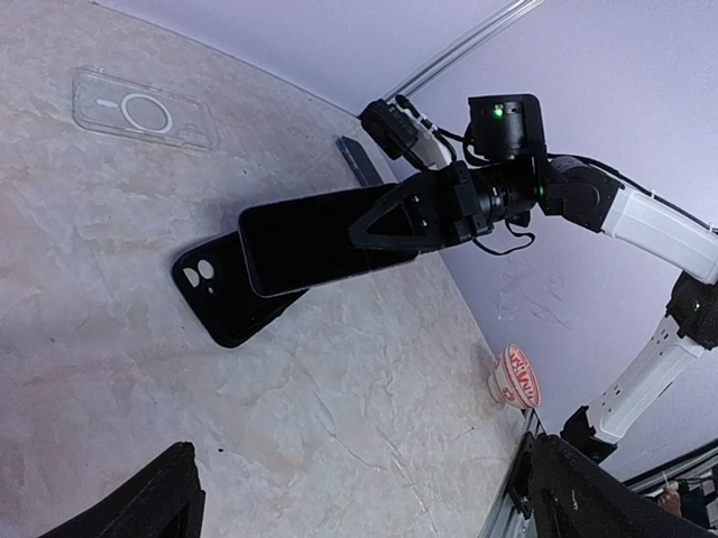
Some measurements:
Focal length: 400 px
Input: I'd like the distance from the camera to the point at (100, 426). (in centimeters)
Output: About 16.4 centimeters.
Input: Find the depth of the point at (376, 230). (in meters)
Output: It's roughly 0.319 meters from the lens.
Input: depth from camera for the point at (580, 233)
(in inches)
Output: Close to 27.1 inches.
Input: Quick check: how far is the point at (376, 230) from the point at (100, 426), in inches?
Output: About 9.5 inches.
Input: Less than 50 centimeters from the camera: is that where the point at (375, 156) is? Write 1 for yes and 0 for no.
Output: 0
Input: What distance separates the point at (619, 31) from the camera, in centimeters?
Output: About 59.7 centimeters from the camera.
